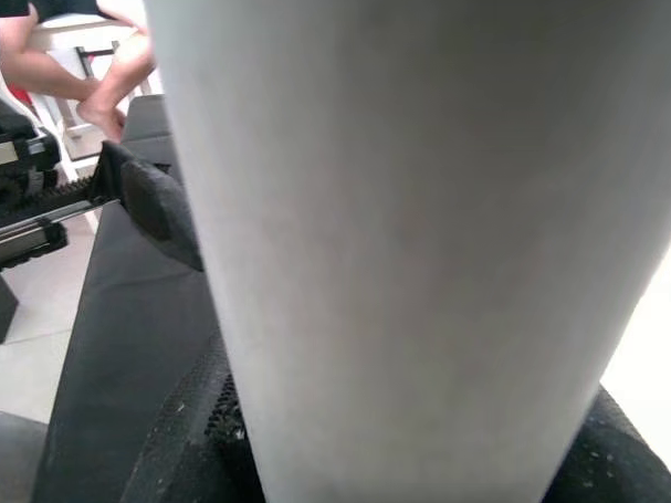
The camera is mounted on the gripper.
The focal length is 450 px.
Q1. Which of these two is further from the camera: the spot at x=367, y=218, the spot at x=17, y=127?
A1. the spot at x=17, y=127

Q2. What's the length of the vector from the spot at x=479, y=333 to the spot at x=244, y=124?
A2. 31 millimeters

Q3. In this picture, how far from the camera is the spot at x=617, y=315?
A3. 49 millimeters

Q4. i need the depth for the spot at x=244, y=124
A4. 41 millimeters

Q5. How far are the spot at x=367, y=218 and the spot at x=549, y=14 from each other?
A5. 21 millimeters

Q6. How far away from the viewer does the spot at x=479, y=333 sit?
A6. 46 millimeters

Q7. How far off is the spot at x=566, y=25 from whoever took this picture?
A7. 33 millimeters

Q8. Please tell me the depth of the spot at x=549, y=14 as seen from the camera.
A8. 33 millimeters

